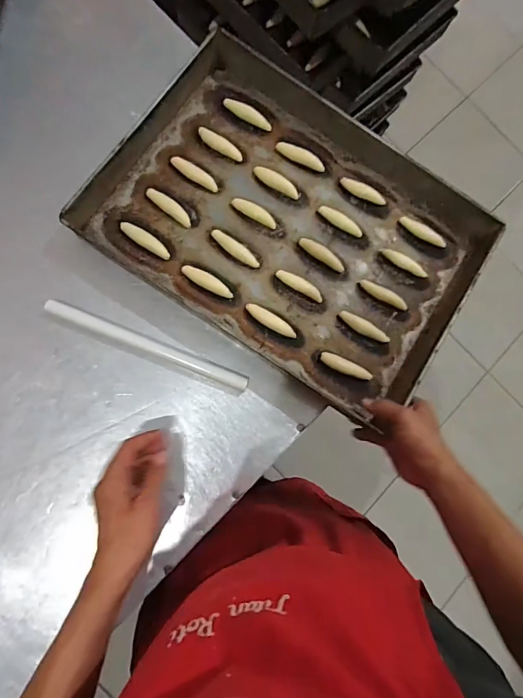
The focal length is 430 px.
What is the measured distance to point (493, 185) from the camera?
1934mm

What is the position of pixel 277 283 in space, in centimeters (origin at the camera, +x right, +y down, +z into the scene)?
(2.2, -9.5, 61.4)

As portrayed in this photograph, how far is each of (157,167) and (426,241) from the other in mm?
415

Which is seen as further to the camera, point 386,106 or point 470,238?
point 386,106

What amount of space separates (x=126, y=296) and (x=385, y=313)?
1.226ft

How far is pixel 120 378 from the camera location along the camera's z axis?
57.2 centimetres

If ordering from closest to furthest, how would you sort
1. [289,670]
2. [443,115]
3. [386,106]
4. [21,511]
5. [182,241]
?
[289,670] → [21,511] → [182,241] → [386,106] → [443,115]

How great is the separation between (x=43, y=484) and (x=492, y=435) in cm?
160.4

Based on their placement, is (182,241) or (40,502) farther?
(182,241)

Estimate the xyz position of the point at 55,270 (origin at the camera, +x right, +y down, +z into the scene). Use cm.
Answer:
(-28.0, -10.7, 58.0)

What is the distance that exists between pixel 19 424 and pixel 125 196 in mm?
336

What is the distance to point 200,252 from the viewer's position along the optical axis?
60.7 centimetres

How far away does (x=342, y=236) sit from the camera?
2.100 feet

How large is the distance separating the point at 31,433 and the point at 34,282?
200 millimetres

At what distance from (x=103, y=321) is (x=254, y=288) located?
21.3 cm

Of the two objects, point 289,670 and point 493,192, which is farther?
point 493,192

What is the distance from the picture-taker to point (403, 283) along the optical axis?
0.637 metres

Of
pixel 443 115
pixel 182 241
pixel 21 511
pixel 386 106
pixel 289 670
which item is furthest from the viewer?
pixel 443 115

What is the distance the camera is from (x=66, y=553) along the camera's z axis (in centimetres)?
52.5

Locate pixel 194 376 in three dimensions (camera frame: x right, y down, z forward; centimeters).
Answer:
(-9.3, 3.8, 58.6)

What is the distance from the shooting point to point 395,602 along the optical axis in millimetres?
320

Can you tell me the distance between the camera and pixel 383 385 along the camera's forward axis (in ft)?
2.017

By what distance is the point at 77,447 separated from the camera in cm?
54.5
